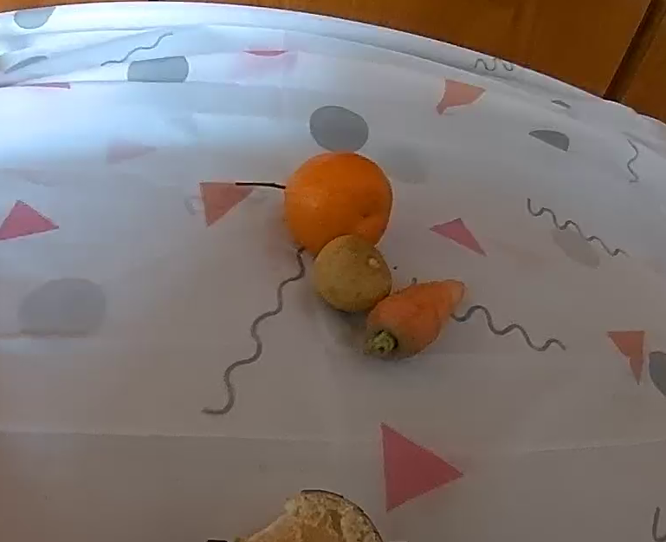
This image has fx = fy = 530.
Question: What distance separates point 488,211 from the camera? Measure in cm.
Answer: 25.9 cm

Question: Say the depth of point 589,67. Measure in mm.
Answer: 405 mm

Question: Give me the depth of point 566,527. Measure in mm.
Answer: 138 mm

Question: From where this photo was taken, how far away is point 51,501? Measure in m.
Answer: 0.109 m

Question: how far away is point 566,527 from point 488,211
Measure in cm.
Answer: 16.1 cm

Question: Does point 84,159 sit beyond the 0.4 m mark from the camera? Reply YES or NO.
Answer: NO

